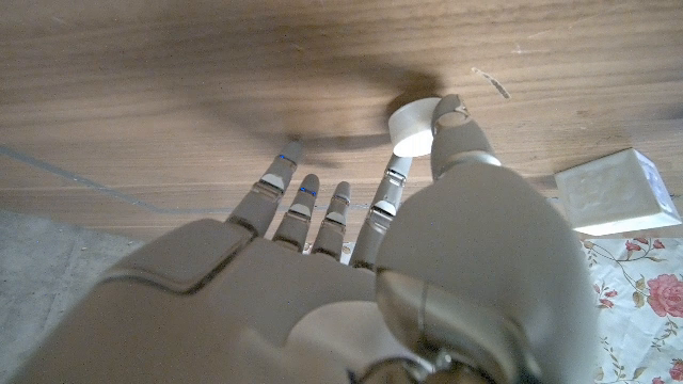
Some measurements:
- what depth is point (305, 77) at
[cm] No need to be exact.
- 13 cm.
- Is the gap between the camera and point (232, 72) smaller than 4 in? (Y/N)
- N.
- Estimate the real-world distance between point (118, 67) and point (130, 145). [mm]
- 88 mm.
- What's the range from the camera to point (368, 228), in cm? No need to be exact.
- 13 cm.
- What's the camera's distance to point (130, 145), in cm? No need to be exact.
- 19 cm.
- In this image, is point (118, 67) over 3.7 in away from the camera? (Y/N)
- Y.
